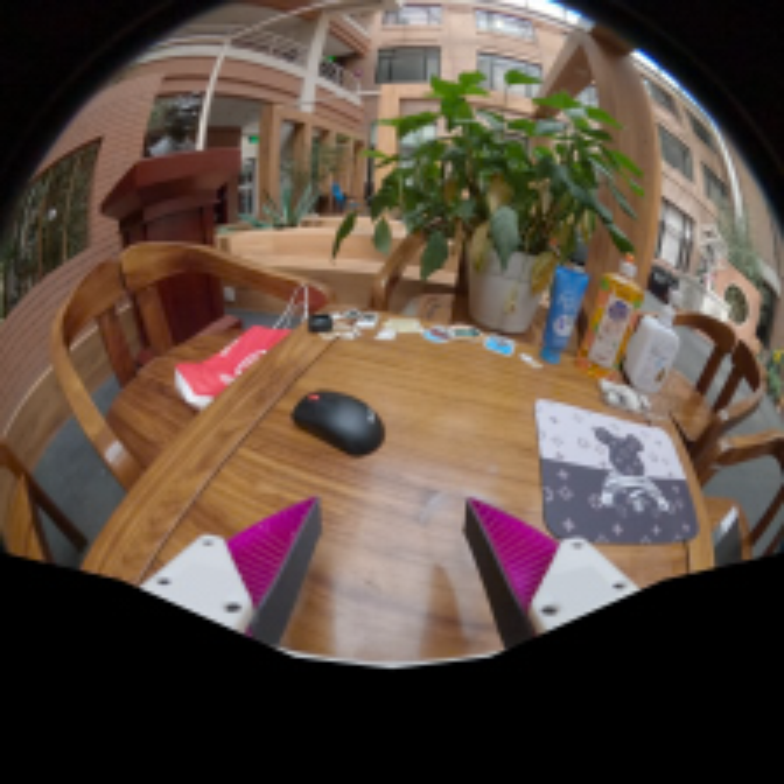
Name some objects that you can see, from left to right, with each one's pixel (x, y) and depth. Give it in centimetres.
- red bag: [201, 383], 53.7 cm
- small black box: [316, 323], 48.0 cm
- black computer mouse: [341, 421], 29.1 cm
- small sticker: [365, 320], 53.6 cm
- wooden chair: [428, 306], 108.0 cm
- small sticker: [435, 334], 51.1 cm
- small sticker: [502, 344], 50.2 cm
- blue tube: [568, 285], 39.5 cm
- mouse pad: [603, 477], 27.1 cm
- orange bottle: [617, 302], 36.4 cm

